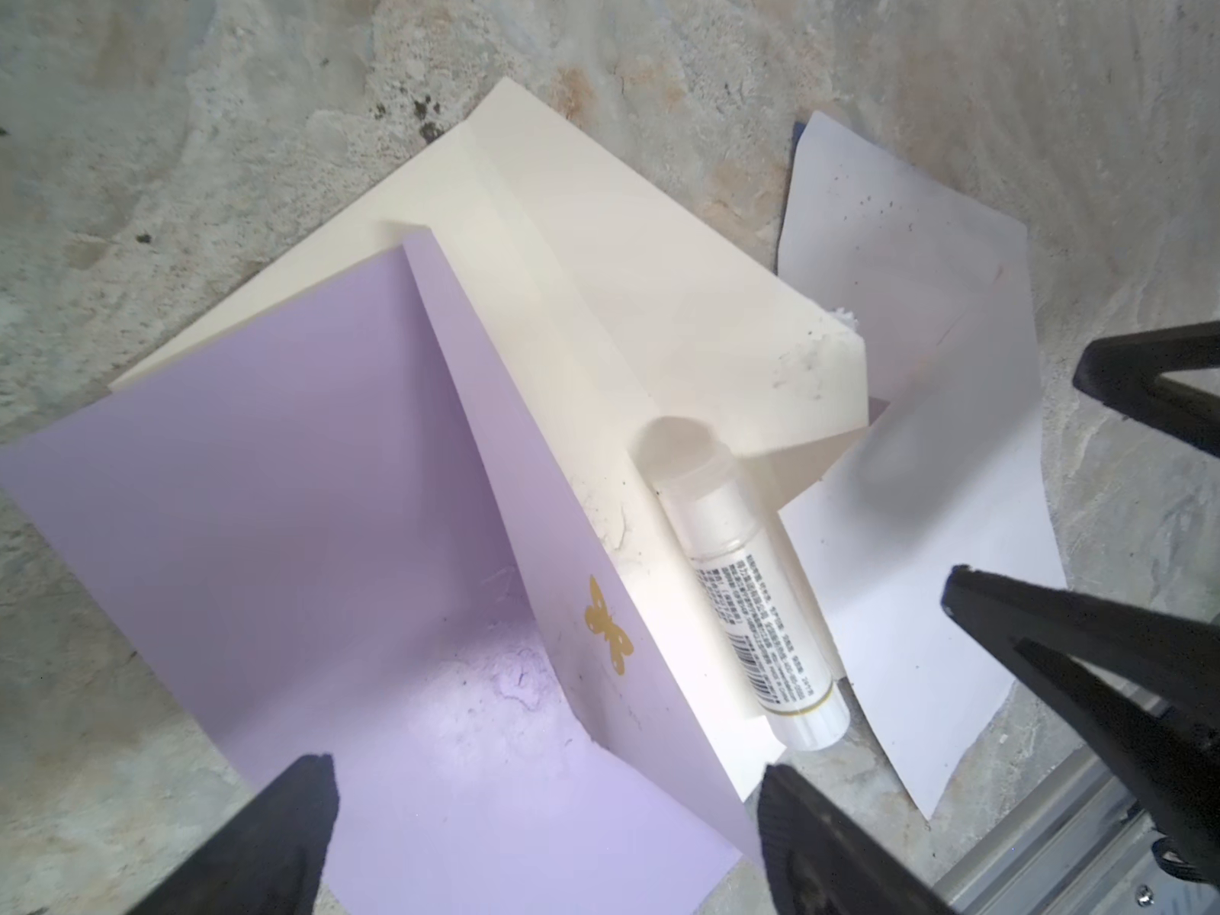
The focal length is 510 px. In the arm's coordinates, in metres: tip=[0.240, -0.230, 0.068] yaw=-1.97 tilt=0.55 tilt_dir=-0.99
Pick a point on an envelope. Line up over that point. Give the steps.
Envelope: at (637, 322)
Going straight down, the gripper lands at: (476, 668)
Gap right in the picture ≈ 0.047 m
Gap up in the picture ≈ 0.097 m
Picture right, in the arm's axes = (cos(yaw), sin(yaw)) = (cos(-1.97), sin(-1.97)) = (-0.389, -0.921)
Picture up, in the arm's axes = (-sin(yaw), cos(yaw)) = (0.921, -0.389)
Move = gap right · picture right + gap up · picture up = 0.047 · (-0.389, -0.921) + 0.097 · (0.921, -0.389) = (0.071, -0.081) m
New position = tip + move = (0.240, -0.230) + (0.071, -0.081) = (0.311, -0.311) m
Distance to move = √(0.071² + (-0.081)²) = 0.108 m
Lined up before the move (within 0.02 m)? 0.108 ≥ 0.02, so no
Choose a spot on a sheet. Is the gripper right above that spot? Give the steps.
Sheet: at (921, 271)
Going straight down, the gripper lands at: (476, 668)
Gap right in the picture ≈ 0.176 m
Gap up in the picture ≈ 0.128 m
Picture right, in the arm's axes = (cos(yaw), sin(yaw)) = (cos(-1.97), sin(-1.97)) = (-0.389, -0.921)
Picture up, in the arm's axes = (-sin(yaw), cos(yaw)) = (0.921, -0.389)
Move = gap right · picture right + gap up · picture up = 0.176 · (-0.389, -0.921) + 0.128 · (0.921, -0.389) = (0.049, -0.212) m
New position = tip + move = (0.240, -0.230) + (0.049, -0.212) = (0.289, -0.442) m
Distance to move = √(0.049² + (-0.212)²) = 0.218 m
Lined up (within 0.02 m)? 0.218 ≥ 0.02, so no
